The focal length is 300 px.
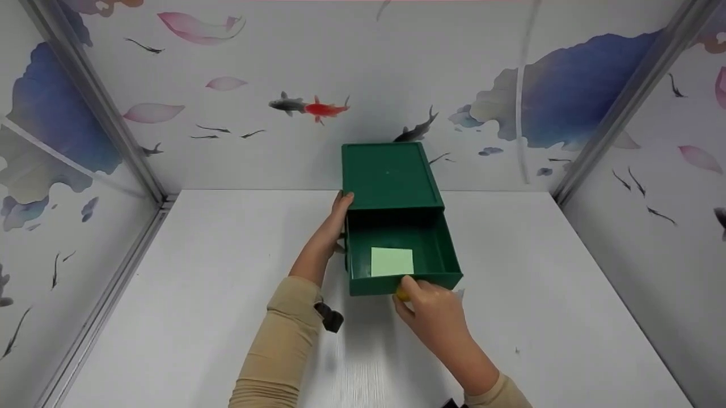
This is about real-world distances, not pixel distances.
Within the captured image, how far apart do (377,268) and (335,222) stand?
11.1 cm

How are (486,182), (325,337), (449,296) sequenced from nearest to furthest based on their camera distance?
(449,296), (325,337), (486,182)

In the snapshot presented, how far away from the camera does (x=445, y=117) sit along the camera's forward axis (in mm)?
754

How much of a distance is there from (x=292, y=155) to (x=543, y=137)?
66.6cm

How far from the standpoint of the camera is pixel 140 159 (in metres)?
0.785

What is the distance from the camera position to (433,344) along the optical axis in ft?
1.354

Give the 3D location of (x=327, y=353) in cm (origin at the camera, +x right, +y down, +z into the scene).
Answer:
(-5.9, 29.0, 58.3)

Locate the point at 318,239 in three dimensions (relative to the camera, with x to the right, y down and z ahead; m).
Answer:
(-0.067, 0.062, 0.512)

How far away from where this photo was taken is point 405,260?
0.548 metres

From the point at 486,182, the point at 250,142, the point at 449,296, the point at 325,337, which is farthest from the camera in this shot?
the point at 486,182

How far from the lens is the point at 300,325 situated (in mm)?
435

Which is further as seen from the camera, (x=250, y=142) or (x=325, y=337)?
(x=250, y=142)

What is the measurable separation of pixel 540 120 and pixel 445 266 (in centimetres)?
48.8

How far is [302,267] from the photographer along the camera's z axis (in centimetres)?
48.7

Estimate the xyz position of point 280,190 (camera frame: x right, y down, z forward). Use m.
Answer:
(-0.227, -0.037, 0.889)

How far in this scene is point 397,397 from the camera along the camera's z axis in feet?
1.755

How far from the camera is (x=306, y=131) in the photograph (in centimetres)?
76.1

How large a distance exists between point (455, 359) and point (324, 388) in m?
0.264

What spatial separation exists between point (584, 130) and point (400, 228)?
58.0 cm

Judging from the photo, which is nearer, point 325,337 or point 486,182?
point 325,337

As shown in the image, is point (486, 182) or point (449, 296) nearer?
point (449, 296)

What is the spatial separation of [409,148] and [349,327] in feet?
1.317

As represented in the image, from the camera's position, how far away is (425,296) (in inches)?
16.67
